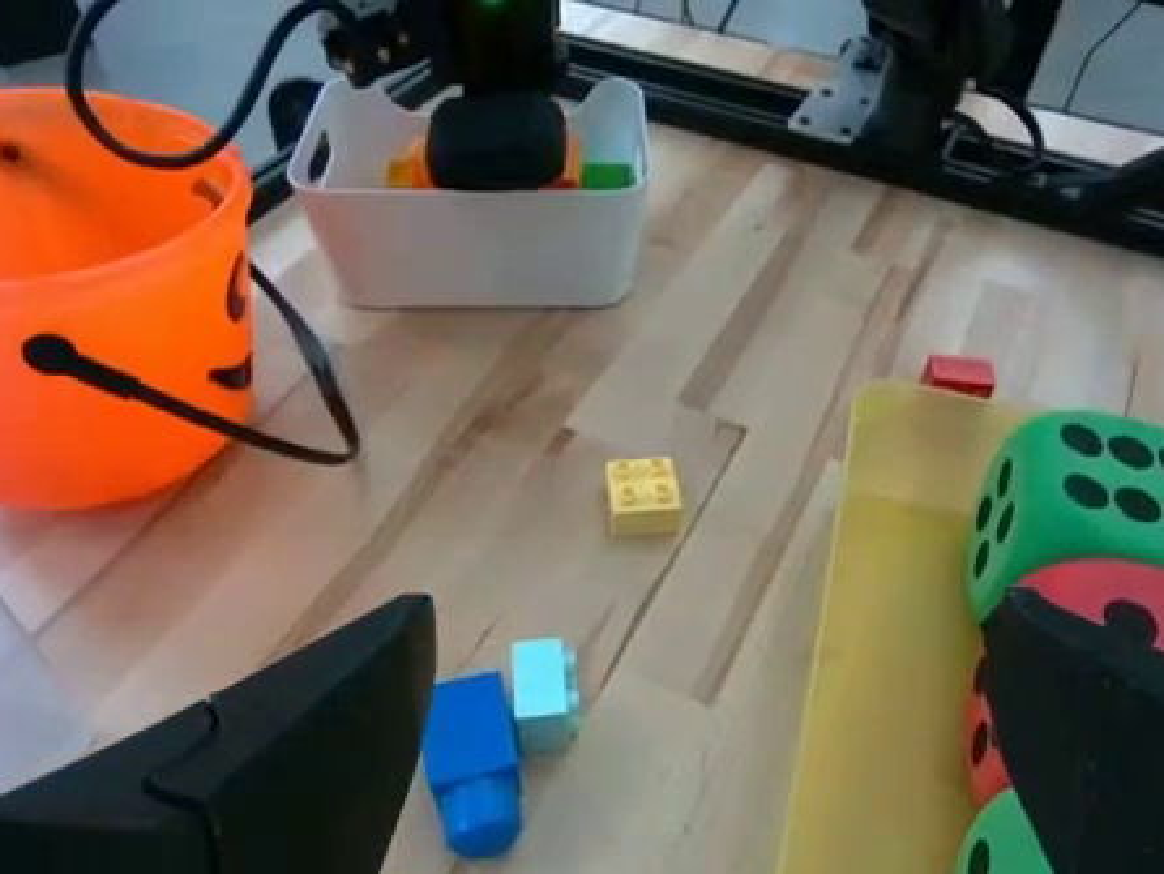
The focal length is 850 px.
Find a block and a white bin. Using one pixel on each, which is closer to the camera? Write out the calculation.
Block: pixel (473, 773), depth ≈ 29.2 cm
White bin: pixel (426, 246), depth ≈ 46.7 cm
Depths: 29.2 < 46.7
Answer: block
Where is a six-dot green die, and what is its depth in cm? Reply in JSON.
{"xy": [1105, 486], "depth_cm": 31.9}
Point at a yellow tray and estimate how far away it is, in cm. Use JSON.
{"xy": [878, 799], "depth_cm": 32.0}
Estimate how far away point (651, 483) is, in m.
0.40
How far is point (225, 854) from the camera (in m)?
0.06
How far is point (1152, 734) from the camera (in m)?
0.07
